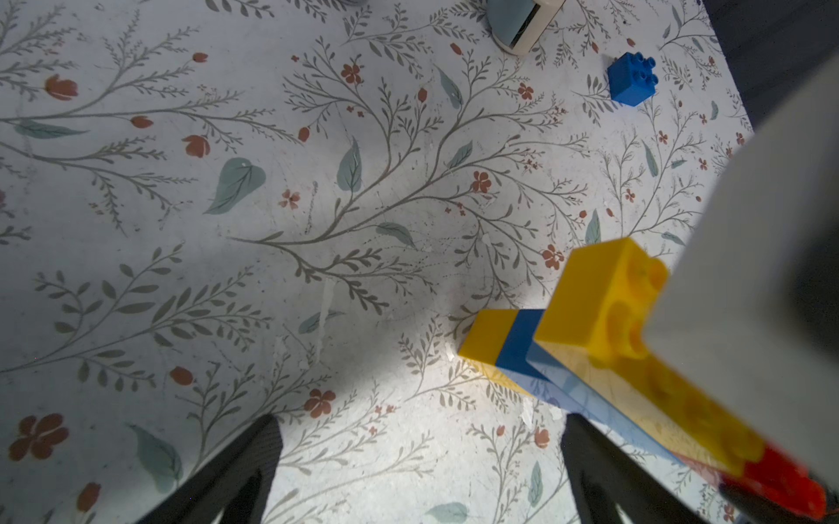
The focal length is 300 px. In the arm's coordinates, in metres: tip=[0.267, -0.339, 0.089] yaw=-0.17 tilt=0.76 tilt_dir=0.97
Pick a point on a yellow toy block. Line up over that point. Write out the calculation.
Yellow toy block: pixel (613, 280)
Spot straight below the gripper: (370, 387)
Gap right in the image ≈ 0.035 m
Gap up in the image ≈ 0.040 m
Image right, in the arm's axes = (cos(yaw), sin(yaw)) = (cos(-0.17), sin(-0.17)) = (0.986, -0.169)
Image up, in the arm's axes = (-sin(yaw), cos(yaw)) = (0.169, 0.986)
Move = gap right × image right + gap up × image up = 0.035 × (0.986, -0.169) + 0.040 × (0.169, 0.986) = (0.041, 0.034) m
Goal = tip + move = (0.267, -0.339) + (0.041, 0.034) = (0.308, -0.305) m
Distance to move = √(0.041² + 0.034²) = 0.053 m
Lined up before moving (within 0.02 m)? 0.053 ≥ 0.02, so no
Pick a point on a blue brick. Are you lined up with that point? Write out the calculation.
Blue brick: pixel (633, 81)
Spot straight below the gripper: (370, 387)
Gap right in the image ≈ 0.220 m
Gap up in the image ≈ 0.227 m
Image right, in the arm's axes = (cos(yaw), sin(yaw)) = (cos(-0.17), sin(-0.17)) = (0.986, -0.169)
Image up, in the arm's axes = (-sin(yaw), cos(yaw)) = (0.169, 0.986)
Move = gap right × image right + gap up × image up = 0.220 × (0.986, -0.169) + 0.227 × (0.169, 0.986) = (0.255, 0.187) m
Goal = tip + move = (0.267, -0.339) + (0.255, 0.187) = (0.522, -0.152) m
Distance to move = √(0.255² + 0.187²) = 0.316 m
Lined up (within 0.02 m)? 0.316 ≥ 0.02, so no
